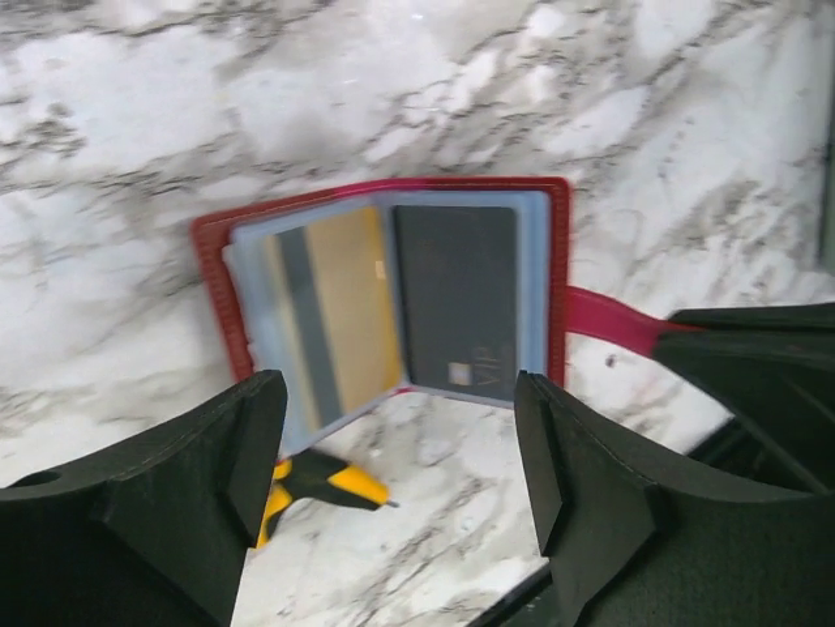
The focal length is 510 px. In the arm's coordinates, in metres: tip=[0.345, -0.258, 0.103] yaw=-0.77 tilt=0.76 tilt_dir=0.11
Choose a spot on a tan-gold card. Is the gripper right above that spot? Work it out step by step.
Tan-gold card: pixel (346, 315)
Spot straight below the gripper: (315, 321)
Gap right in the image ≈ 0.015 m
Gap up in the image ≈ -0.001 m
Image right, in the arm's axes = (cos(yaw), sin(yaw)) = (cos(-0.77), sin(-0.77)) = (0.718, -0.696)
Image up, in the arm's axes = (-sin(yaw), cos(yaw)) = (0.696, 0.718)
Move = gap right × image right + gap up × image up = 0.015 × (0.718, -0.696) + (-0.001) × (0.696, 0.718) = (0.010, -0.011) m
Target = tip + move = (0.345, -0.258) + (0.010, -0.011) = (0.355, -0.269) m
Length of the move = √(0.010² + (-0.011)²) = 0.015 m
Lined up (within 0.02 m)? 0.015 < 0.02, so yes
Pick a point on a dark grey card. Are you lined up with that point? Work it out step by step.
Dark grey card: pixel (457, 294)
Spot straight below the gripper: (315, 321)
Gap right in the image ≈ 0.055 m
Gap up in the image ≈ 0.008 m
Image right, in the arm's axes = (cos(yaw), sin(yaw)) = (cos(-0.77), sin(-0.77)) = (0.718, -0.696)
Image up, in the arm's axes = (-sin(yaw), cos(yaw)) = (0.696, 0.718)
Move = gap right × image right + gap up × image up = 0.055 × (0.718, -0.696) + 0.008 × (0.696, 0.718) = (0.045, -0.033) m
Target = tip + move = (0.345, -0.258) + (0.045, -0.033) = (0.390, -0.291) m
Length of the move = √(0.045² + (-0.033)²) = 0.056 m
Lined up (within 0.02 m)? 0.056 ≥ 0.02, so no
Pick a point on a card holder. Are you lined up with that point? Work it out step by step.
Card holder: pixel (534, 289)
Spot straight below the gripper: (315, 321)
Gap right in the image ≈ 0.070 m
Gap up in the image ≈ 0.015 m
Image right, in the arm's axes = (cos(yaw), sin(yaw)) = (cos(-0.77), sin(-0.77)) = (0.718, -0.696)
Image up, in the arm's axes = (-sin(yaw), cos(yaw)) = (0.696, 0.718)
Move = gap right × image right + gap up × image up = 0.070 × (0.718, -0.696) + 0.015 × (0.696, 0.718) = (0.061, -0.038) m
Target = tip + move = (0.345, -0.258) + (0.061, -0.038) = (0.406, -0.296) m
Length of the move = √(0.061² + (-0.038)²) = 0.072 m
Lined up (within 0.02 m)? 0.072 ≥ 0.02, so no
